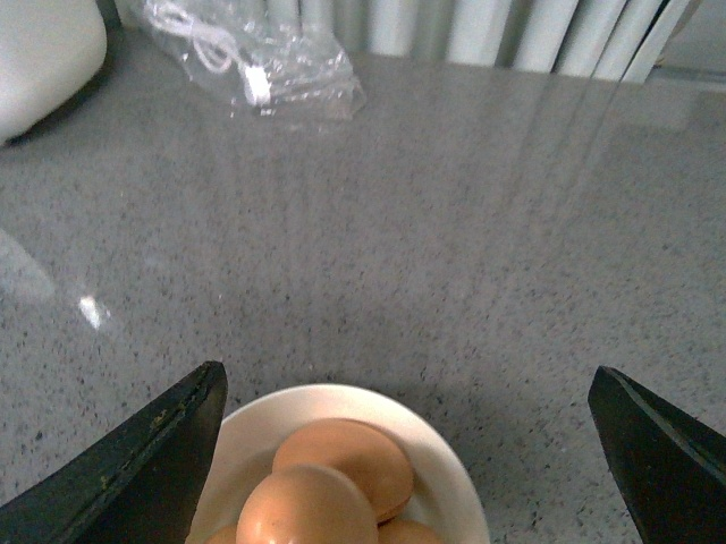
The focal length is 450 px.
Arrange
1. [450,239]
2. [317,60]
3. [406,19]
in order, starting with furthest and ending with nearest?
[406,19], [317,60], [450,239]

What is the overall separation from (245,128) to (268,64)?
0.063 meters

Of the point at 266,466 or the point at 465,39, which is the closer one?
the point at 266,466

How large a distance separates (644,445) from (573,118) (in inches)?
16.92

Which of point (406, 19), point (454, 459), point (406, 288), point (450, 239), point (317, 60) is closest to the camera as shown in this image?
point (454, 459)

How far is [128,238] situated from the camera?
295 millimetres

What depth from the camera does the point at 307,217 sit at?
321mm

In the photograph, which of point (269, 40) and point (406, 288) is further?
point (269, 40)

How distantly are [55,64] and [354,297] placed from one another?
29.1cm

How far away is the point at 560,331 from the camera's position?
10.59 inches

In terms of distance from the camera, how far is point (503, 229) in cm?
32.6

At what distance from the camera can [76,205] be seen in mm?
312

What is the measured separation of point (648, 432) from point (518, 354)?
0.179m

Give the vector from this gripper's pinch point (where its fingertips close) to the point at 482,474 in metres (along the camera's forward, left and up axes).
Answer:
(0.110, -0.048, -0.070)

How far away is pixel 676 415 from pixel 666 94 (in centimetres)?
53.5

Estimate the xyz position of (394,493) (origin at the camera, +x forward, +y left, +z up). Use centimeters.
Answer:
(17.0, -1.1, -8.2)

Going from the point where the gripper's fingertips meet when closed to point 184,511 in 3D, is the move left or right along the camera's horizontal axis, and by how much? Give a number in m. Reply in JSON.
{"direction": "left", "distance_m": 0.041}

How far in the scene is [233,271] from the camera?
0.926 feet

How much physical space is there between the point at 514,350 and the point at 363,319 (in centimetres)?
8.8

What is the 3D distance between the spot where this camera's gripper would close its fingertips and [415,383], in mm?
144

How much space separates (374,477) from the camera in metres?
0.169

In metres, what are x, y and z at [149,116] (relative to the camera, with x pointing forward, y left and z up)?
(0.391, 0.187, 0.141)

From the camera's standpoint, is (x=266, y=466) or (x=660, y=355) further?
(x=660, y=355)

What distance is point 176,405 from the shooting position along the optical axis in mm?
81

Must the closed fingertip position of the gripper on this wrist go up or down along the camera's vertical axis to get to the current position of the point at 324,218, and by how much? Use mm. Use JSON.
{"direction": "up", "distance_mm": 65}

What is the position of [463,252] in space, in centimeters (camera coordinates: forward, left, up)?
(30.8, -6.8, 1.8)

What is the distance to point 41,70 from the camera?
0.326m
